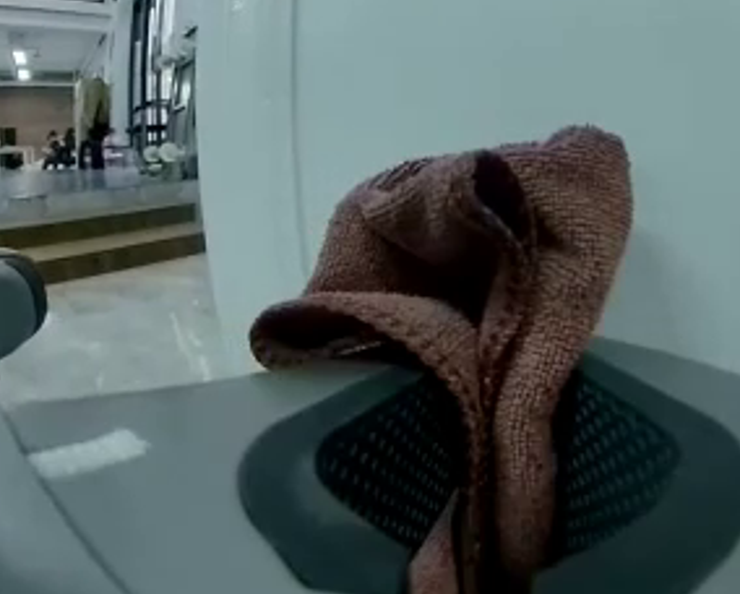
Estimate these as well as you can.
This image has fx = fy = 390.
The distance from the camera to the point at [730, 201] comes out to 2.4 inches.
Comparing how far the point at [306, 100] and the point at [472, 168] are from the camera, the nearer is the point at [472, 168].
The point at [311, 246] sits 7.0 inches from the camera.
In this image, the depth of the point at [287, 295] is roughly 7.8 inches.
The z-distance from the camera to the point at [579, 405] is 3.2 inches.
